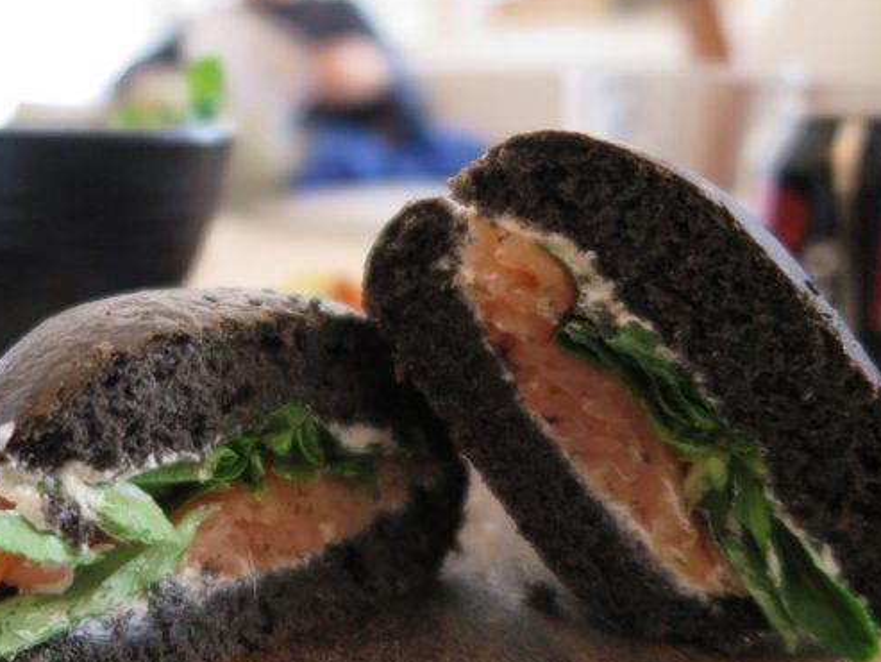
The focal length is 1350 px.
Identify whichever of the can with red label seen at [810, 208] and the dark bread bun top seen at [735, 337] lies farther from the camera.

The can with red label

